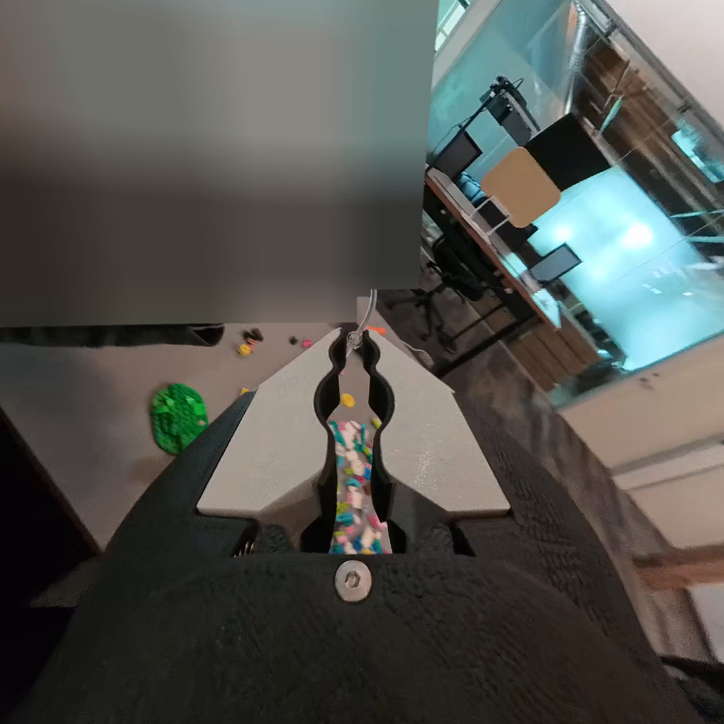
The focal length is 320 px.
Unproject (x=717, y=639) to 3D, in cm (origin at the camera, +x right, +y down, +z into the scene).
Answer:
(314.1, 244.6, 288.9)

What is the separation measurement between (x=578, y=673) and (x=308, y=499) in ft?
0.162

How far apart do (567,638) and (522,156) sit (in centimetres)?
184.9

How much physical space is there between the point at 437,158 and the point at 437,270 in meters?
0.855

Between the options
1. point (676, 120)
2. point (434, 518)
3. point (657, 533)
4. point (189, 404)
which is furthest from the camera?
point (657, 533)

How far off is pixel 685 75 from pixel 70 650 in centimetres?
439.3

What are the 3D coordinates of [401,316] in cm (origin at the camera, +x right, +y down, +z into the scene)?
(32.2, -37.6, 259.4)

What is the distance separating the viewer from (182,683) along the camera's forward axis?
0.040m

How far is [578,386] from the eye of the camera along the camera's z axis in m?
3.918

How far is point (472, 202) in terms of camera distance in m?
2.425

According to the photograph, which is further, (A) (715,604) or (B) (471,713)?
(A) (715,604)

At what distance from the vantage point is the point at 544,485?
0.229ft

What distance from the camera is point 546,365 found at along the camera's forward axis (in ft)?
12.760

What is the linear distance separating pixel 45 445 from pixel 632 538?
14.709ft

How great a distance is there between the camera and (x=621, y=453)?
3.820 m

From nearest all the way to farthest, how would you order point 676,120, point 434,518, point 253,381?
1. point 434,518
2. point 253,381
3. point 676,120

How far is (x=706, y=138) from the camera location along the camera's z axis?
2.736 meters

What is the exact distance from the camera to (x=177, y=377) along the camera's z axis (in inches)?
17.32

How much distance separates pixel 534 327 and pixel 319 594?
14.419 ft

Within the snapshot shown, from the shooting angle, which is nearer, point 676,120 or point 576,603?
point 576,603

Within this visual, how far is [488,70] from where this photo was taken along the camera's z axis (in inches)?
129.99

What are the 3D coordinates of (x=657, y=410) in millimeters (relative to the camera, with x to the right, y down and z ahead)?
(3206, 517, 3513)

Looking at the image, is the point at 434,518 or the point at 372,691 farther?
the point at 434,518
